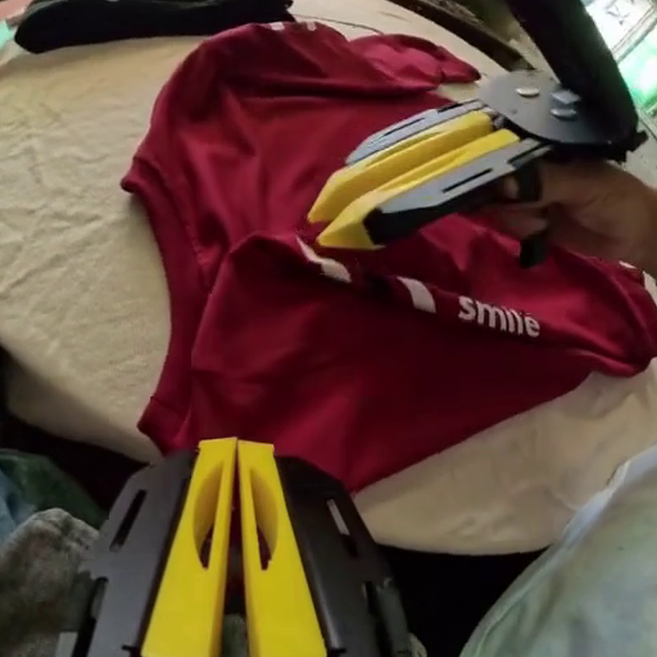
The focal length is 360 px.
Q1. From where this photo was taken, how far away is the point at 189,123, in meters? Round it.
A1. around 0.26 meters

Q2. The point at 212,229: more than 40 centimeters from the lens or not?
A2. no

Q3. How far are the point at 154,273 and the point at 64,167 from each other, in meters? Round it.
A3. around 0.13 meters

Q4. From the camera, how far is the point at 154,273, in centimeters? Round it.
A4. around 20 centimeters

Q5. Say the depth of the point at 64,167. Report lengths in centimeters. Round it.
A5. around 22 centimeters

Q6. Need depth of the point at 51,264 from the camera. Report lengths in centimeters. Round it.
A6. around 18 centimeters

